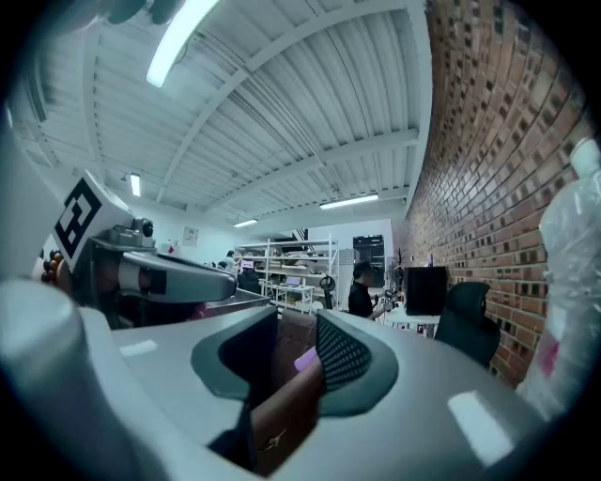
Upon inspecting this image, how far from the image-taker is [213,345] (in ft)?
0.14

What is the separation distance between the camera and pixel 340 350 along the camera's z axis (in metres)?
0.07
